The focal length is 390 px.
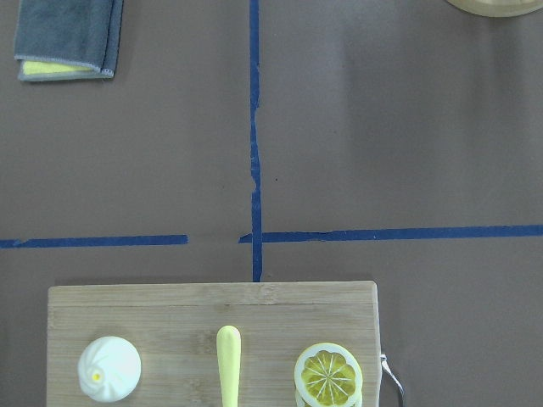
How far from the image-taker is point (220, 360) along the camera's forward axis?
1.184 feet

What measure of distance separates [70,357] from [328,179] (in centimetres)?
31.4

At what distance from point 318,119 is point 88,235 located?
10.71 inches

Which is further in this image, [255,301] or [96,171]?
[96,171]

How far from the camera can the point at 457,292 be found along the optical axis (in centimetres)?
35.4

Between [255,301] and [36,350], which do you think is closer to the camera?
[255,301]

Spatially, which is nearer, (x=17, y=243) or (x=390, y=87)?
(x=390, y=87)

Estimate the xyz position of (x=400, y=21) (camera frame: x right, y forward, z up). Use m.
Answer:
(0.125, 0.384, 0.177)

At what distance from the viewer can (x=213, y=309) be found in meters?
0.374

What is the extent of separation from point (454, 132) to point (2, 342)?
0.518 metres

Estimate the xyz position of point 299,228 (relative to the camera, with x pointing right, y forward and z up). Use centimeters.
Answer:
(2.7, 38.3, -2.6)

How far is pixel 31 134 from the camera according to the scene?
0.444m

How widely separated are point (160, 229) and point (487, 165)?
1.059ft

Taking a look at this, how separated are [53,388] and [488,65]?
0.530m

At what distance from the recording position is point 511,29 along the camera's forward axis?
366 millimetres

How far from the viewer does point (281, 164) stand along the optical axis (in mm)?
392

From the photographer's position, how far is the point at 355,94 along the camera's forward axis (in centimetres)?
38.5

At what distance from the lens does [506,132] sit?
14.11 inches

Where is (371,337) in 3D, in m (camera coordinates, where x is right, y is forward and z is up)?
(0.088, 0.348, -0.121)

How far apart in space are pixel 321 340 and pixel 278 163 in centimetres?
17.3

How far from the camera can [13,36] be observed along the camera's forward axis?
18.04 inches
